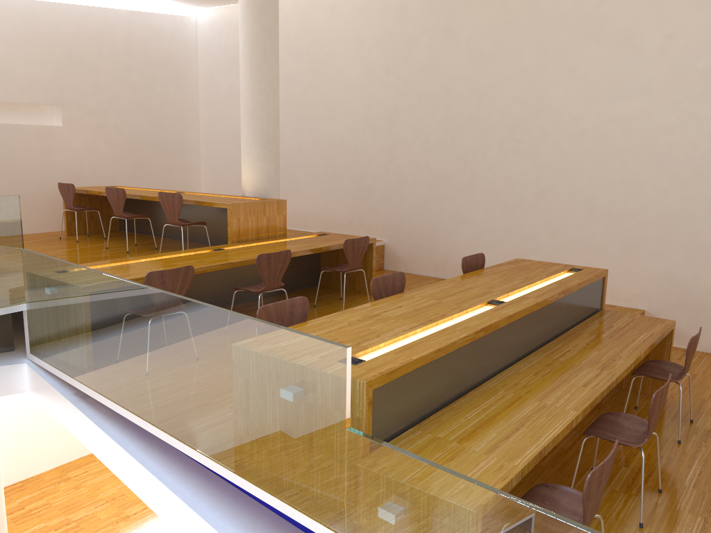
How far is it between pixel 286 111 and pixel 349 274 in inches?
124

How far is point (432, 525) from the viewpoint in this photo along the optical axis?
2.09m

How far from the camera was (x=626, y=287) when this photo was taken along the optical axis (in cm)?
615

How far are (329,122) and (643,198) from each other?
160 inches

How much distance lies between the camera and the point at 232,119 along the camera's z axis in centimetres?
934

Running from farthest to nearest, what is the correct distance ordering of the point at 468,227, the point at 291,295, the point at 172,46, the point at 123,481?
the point at 172,46, the point at 468,227, the point at 291,295, the point at 123,481

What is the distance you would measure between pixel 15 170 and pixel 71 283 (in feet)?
15.7

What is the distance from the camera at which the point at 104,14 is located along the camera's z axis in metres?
8.38

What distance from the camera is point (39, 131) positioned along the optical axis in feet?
25.9

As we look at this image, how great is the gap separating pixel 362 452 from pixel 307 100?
6.81m

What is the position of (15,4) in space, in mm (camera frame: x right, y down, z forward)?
(-4136, -3189, 7492)

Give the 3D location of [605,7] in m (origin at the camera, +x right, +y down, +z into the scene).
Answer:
(2.40, -2.49, 5.92)

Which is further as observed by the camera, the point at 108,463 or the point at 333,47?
the point at 333,47

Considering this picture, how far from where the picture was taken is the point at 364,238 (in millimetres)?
5845

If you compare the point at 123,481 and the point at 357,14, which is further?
the point at 357,14

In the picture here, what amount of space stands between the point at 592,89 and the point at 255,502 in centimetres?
506

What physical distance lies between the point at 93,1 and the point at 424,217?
5400mm

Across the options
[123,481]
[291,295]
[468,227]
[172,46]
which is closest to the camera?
[123,481]

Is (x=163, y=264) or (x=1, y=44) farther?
(x=1, y=44)

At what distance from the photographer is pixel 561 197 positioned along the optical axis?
6.43 meters

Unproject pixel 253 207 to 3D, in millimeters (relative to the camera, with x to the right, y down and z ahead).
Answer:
(-1002, -585, 6066)

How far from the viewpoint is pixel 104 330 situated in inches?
142

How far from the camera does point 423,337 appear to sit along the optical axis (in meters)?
2.97
